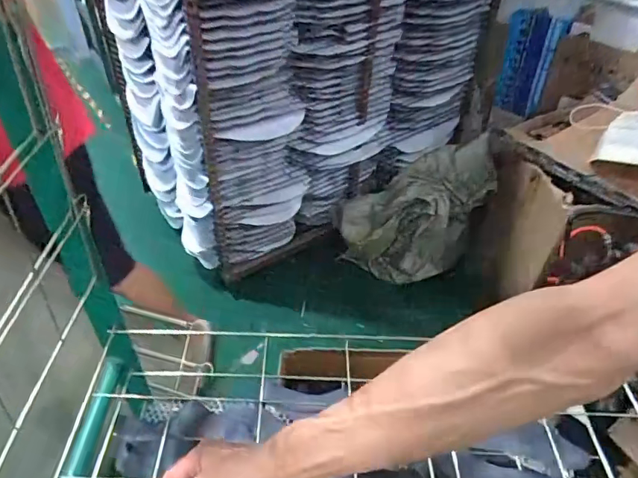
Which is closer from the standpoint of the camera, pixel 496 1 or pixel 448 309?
pixel 496 1

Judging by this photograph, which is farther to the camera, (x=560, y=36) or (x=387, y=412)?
(x=560, y=36)

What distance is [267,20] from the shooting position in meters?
1.297

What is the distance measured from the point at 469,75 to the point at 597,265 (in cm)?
93.6

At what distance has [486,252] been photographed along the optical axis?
182.0 centimetres

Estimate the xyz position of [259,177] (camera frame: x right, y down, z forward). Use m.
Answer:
(-0.200, -0.205, 1.580)

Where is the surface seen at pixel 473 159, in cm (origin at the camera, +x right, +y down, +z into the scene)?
(54.3, -28.1, 173.9)

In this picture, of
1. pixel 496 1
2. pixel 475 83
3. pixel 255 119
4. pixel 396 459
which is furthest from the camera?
pixel 475 83

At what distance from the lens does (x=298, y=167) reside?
1652mm

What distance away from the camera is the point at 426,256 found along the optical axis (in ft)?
5.888

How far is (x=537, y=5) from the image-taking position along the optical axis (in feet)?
6.253

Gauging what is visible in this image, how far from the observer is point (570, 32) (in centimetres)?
202.8

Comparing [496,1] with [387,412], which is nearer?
[387,412]

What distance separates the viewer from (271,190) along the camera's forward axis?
1.650 meters

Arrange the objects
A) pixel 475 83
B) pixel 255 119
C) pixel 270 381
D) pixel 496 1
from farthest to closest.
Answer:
pixel 475 83
pixel 496 1
pixel 255 119
pixel 270 381

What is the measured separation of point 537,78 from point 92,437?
7.037 feet

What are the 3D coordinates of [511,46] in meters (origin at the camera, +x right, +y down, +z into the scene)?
(0.768, -0.774, 1.989)

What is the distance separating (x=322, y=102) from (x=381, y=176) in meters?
0.510

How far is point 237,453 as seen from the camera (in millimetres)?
417

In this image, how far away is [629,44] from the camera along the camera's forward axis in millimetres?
1723

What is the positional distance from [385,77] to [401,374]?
1449 mm

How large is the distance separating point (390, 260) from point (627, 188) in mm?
735

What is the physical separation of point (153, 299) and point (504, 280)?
133.0 cm
